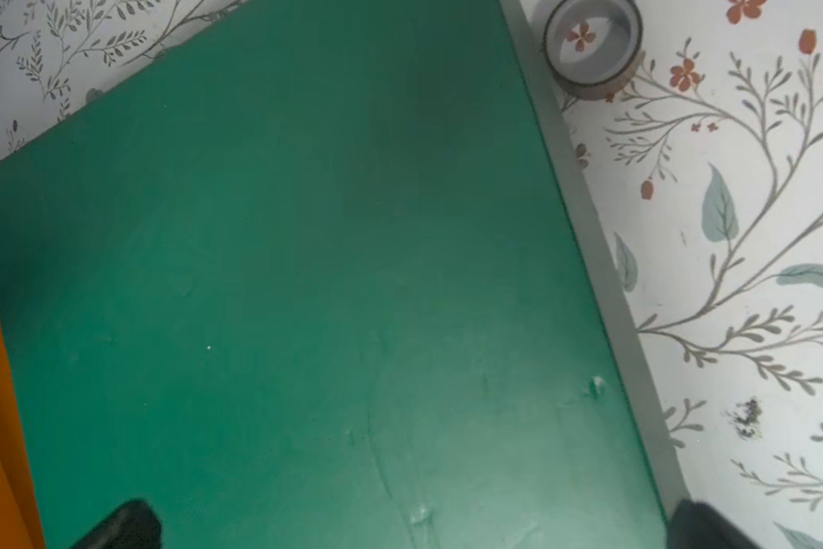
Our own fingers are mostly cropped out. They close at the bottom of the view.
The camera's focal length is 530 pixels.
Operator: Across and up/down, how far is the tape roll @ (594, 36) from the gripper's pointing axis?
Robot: 8.1 cm right, then 5.3 cm up
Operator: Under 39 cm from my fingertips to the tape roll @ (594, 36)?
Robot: Yes
